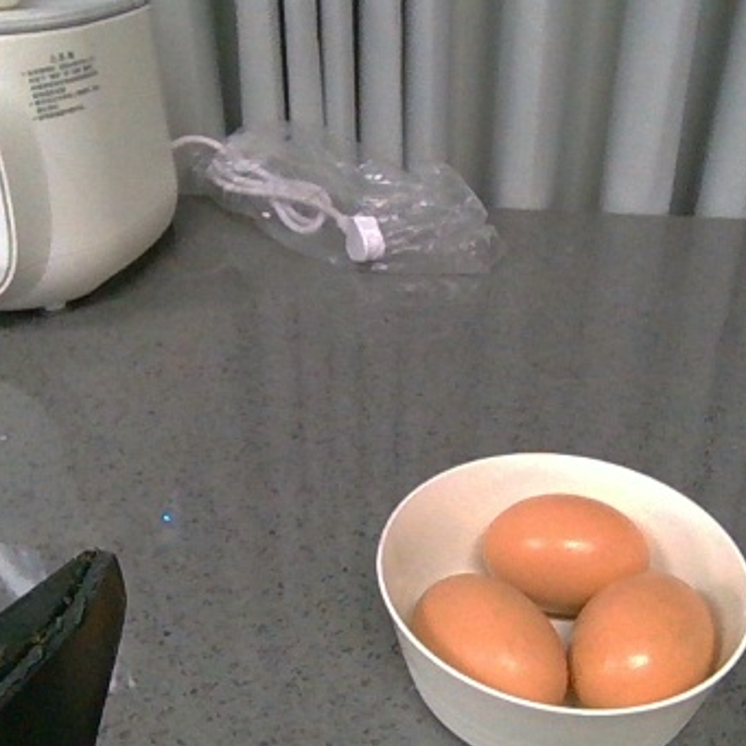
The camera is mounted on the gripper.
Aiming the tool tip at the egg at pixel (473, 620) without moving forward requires 1.6 centimeters right and 12.3 centimeters down.
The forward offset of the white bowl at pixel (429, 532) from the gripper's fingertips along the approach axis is 16.8 centimeters.
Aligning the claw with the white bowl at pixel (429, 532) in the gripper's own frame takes 0.5 centimeters right and 13.0 centimeters down.
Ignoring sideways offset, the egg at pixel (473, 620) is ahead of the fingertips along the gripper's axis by 11.8 centimeters.
